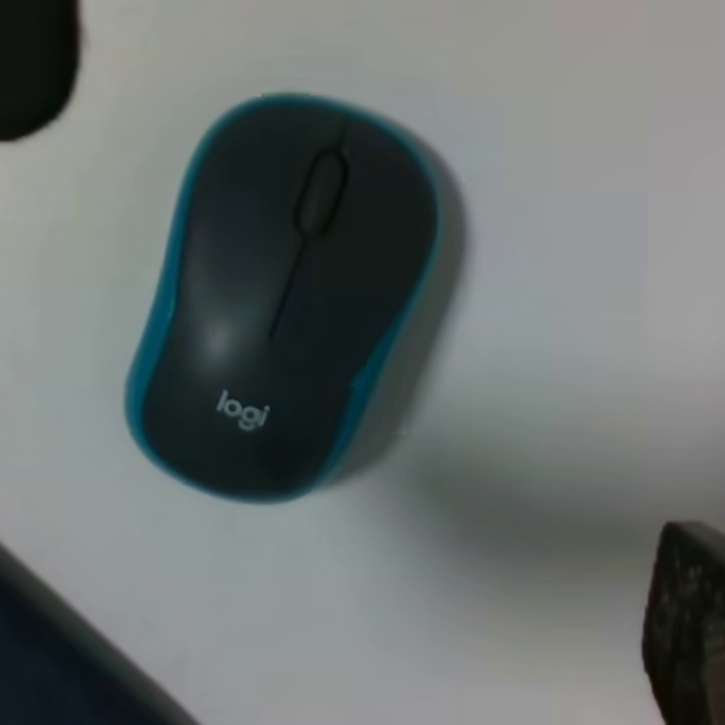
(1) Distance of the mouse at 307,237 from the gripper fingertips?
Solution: 90 millimeters
